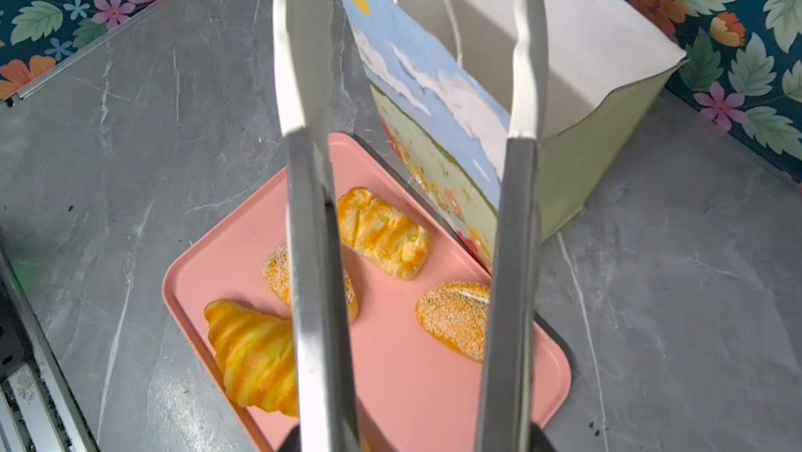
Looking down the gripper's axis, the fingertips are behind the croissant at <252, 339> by 10.6 inches.
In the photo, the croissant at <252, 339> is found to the left of the gripper.
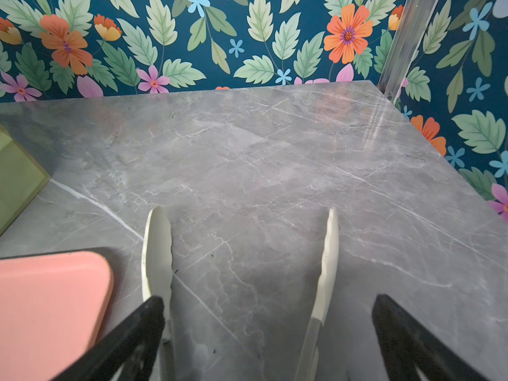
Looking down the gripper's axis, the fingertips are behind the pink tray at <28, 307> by 1.9 inches.
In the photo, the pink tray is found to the left of the gripper.
